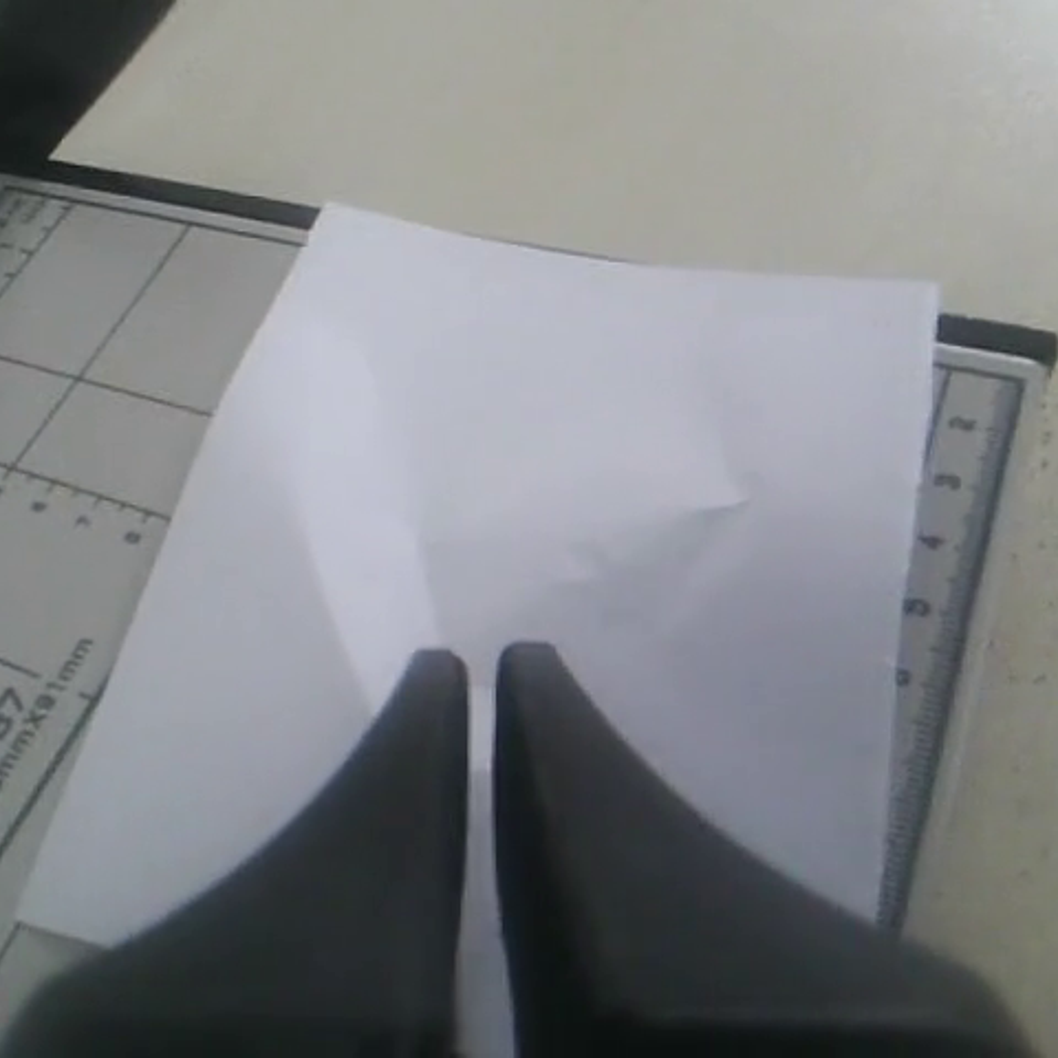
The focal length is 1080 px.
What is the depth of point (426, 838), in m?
0.077
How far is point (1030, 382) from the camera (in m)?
0.158
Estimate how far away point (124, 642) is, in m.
0.165
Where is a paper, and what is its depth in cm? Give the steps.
Pixel: (477, 446)
Opposite edges: (156, 568), (895, 646)
Size in the image = √((895 − 156)² + (646 − 568)²) = 743 px
True size ≈ 10.9 cm
Distance = focal length × true size / size in the image = 1080 × 10.9 / 743 = 15.8 cm
